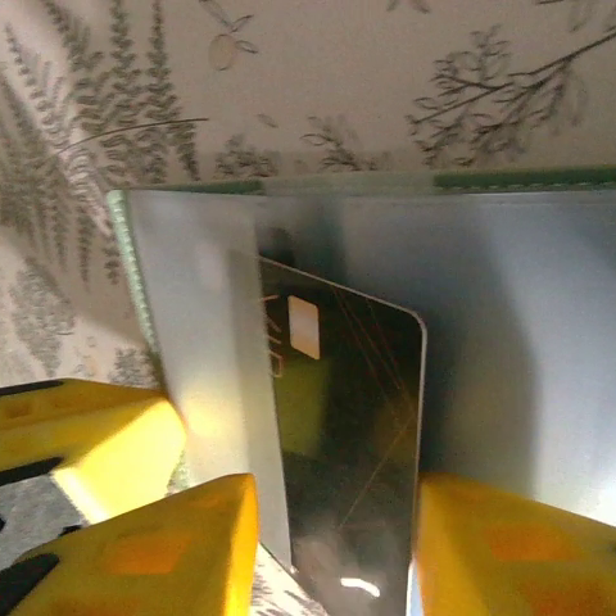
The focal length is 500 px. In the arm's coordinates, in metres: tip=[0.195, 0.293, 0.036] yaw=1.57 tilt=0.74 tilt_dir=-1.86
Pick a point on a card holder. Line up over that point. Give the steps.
Card holder: pixel (556, 321)
Going straight down, the gripper lands at: (363, 478)
Error right in the image ~ 0.032 m
Error up in the image ~ 0.037 m
Image right, in the arm's axes = (cos(yaw), sin(yaw)) = (cos(1.57), sin(1.57)) = (0.001, 1.000)
Image up, in the arm's axes = (-sin(yaw), cos(yaw)) = (-1.000, 0.001)
Move = error right * image right + error up * image up = 0.032 * (0.001, 1.000) + 0.037 * (-1.000, 0.001) = (-0.037, 0.032) m
New position = tip + move = (0.195, 0.293) + (-0.037, 0.032) = (0.158, 0.325) m
Length of the move = sqrt((-0.037)**2 + 0.032**2) = 0.049 m
Lined up already (within 0.02 m)? 0.049 >= 0.02, so no
